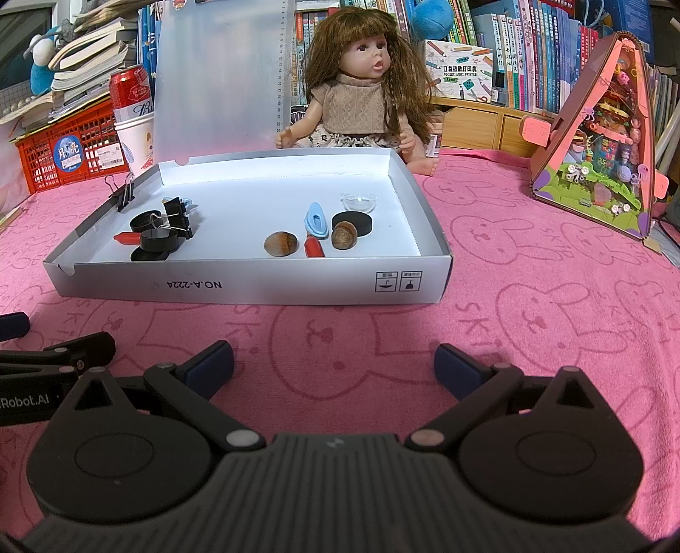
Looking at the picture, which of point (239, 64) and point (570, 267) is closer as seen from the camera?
point (570, 267)

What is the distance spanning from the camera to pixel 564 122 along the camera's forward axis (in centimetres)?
27.4

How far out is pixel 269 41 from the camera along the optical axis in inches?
14.05

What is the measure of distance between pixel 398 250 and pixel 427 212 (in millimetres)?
35

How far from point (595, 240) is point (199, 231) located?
0.394 meters

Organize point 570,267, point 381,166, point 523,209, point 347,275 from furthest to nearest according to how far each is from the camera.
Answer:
point 381,166, point 523,209, point 570,267, point 347,275

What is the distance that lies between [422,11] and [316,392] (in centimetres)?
51.3

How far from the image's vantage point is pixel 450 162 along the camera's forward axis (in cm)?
41.9

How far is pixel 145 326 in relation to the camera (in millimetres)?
169

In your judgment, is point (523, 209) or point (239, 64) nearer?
point (523, 209)

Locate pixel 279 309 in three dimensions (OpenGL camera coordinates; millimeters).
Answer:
(-33, -22, -183)

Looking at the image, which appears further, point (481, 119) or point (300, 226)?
point (481, 119)

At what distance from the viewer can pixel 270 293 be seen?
0.179m

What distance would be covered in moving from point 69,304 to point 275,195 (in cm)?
21.8

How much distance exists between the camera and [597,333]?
0.518 ft

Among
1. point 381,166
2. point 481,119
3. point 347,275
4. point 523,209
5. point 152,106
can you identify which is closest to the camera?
point 347,275

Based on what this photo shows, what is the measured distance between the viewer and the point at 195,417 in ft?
0.200

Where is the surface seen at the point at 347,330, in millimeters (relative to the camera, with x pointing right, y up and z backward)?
(6, -32, -172)

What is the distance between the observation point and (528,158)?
0.416 metres

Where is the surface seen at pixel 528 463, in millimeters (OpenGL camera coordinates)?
(34, -34, -40)

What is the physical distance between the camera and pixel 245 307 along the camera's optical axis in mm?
183

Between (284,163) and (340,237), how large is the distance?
6.60 inches
